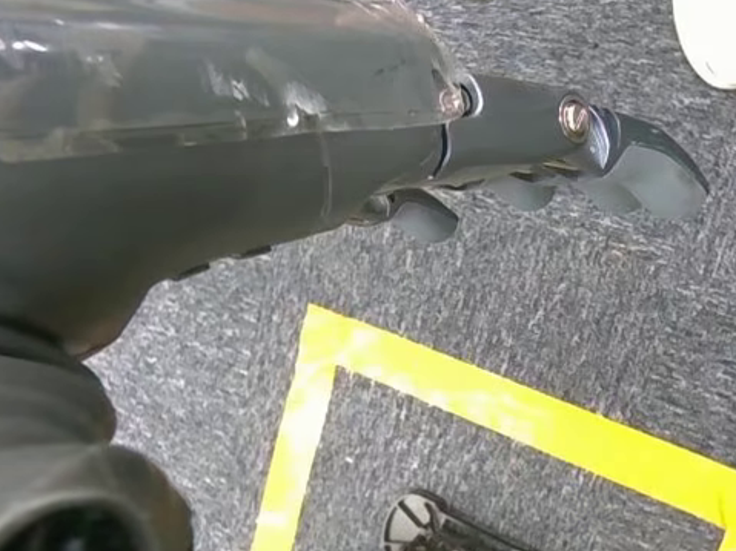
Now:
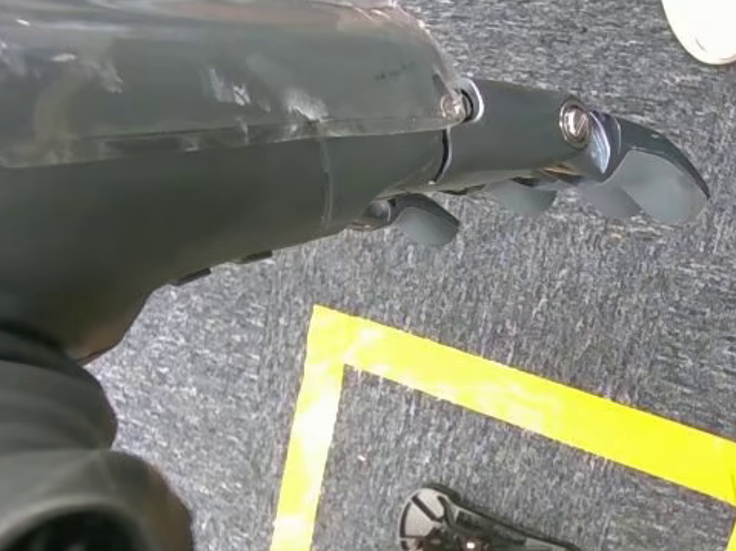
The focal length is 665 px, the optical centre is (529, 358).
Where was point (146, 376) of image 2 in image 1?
[133, 365]
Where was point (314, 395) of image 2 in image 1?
[304, 394]
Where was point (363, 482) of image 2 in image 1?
[349, 484]
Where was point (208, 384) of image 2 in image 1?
[196, 377]
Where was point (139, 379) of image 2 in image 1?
[125, 368]
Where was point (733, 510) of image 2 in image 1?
[719, 531]
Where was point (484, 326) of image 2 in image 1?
[480, 335]
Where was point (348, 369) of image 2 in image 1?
[339, 370]
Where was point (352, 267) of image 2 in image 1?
[349, 268]
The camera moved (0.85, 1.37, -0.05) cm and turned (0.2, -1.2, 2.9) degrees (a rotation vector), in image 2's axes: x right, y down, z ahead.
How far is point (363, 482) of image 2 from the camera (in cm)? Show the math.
Same point in image 1: (349, 484)
Lens distortion: small
Corrected for the turn = (349, 484) rotated by (-0.2, 1.2, -2.9) degrees = (370, 494)
Parallax in y = 494 - 482 = 12 px
Pixels from centre = 494 - 358 = 136 px
Depth = (focal length × move down - pixels from centre × move ahead) / parallax = (665 × 1.37 - 136 × (-0.05)) / 12 = (911.05 - (-6.8)) / 12 = 917.85 / 12 = 76.5 cm
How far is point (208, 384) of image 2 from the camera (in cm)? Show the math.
Same point in image 1: (196, 377)
Lens distortion: small
Corrected for the turn = (196, 377) rotated by (-0.2, 1.2, -2.9) degrees = (215, 395)
Parallax in y = 395 - 384 = 11 px
Pixels from centre = 395 - 358 = 37 px
Depth = (focal length × move down - pixels from centre × move ahead) / parallax = (665 × 1.37 - 37 × (-0.05)) / 11 = (911.05 - (-1.85)) / 11 = 912.9 / 11 = 83.0 cm
